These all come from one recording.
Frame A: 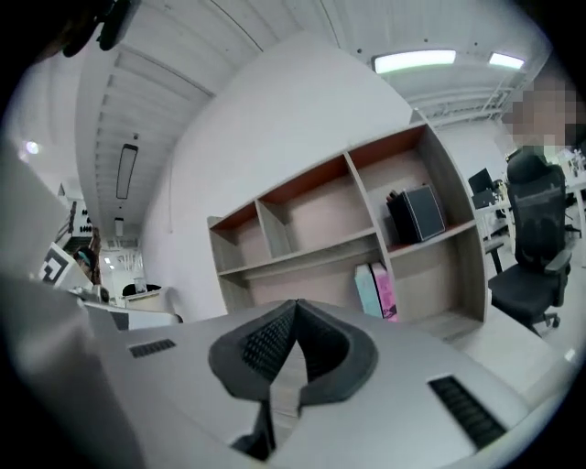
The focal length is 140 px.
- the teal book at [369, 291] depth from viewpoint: 26 centimetres
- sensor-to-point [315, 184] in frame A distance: 46 centimetres
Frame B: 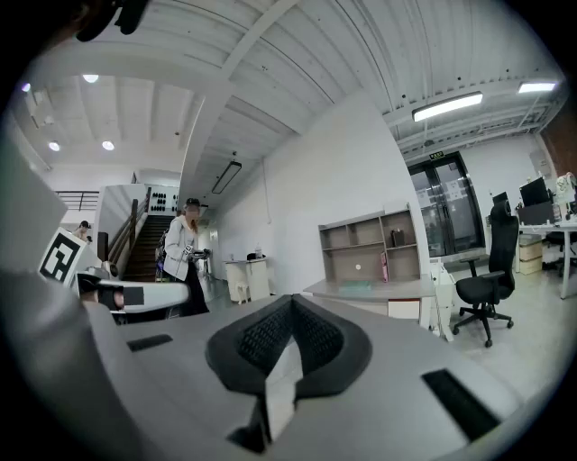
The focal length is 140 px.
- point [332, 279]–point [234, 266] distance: 163 centimetres
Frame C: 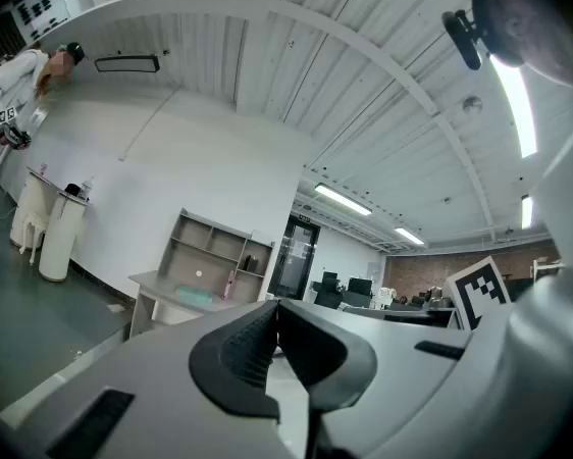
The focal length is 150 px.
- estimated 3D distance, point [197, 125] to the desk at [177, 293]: 175 centimetres
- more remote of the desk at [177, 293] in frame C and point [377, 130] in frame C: point [377, 130] in frame C
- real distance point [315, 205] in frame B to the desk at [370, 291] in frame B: 111 centimetres
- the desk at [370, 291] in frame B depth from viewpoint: 88 centimetres
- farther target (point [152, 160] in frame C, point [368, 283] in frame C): point [368, 283] in frame C
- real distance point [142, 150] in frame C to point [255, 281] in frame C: 186 centimetres
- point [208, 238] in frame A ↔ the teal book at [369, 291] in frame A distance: 90 centimetres
